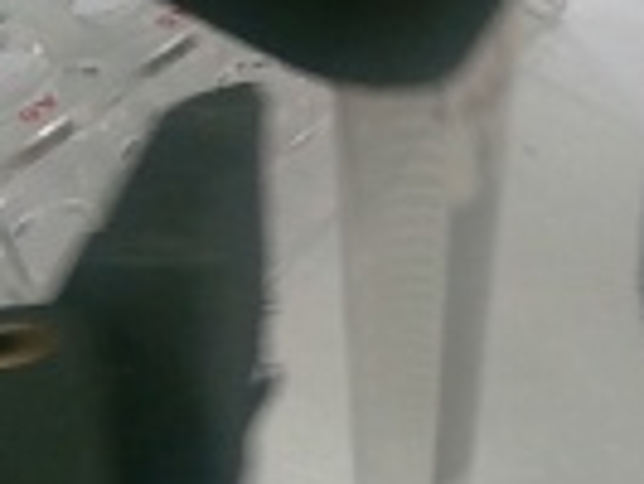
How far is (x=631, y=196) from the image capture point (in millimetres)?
218

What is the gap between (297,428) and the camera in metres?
0.19

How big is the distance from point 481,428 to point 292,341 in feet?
0.13

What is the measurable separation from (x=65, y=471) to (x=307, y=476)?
0.13m

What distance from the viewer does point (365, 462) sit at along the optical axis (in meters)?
0.17

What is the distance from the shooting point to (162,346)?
0.08 metres

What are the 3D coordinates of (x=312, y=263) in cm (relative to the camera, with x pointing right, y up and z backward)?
(-0.2, -0.4, -21.1)

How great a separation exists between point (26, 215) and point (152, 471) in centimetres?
7.8

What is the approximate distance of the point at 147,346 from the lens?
0.251ft

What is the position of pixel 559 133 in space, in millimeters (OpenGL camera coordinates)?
(53, 24, -231)

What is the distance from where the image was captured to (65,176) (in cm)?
15.2

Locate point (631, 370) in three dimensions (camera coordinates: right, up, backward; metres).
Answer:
(0.057, -0.023, -0.192)

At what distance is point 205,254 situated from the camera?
7.7 centimetres

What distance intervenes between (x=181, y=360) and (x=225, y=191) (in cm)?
1.6

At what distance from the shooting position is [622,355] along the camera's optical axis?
19.4 centimetres

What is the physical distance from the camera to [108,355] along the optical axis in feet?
0.25
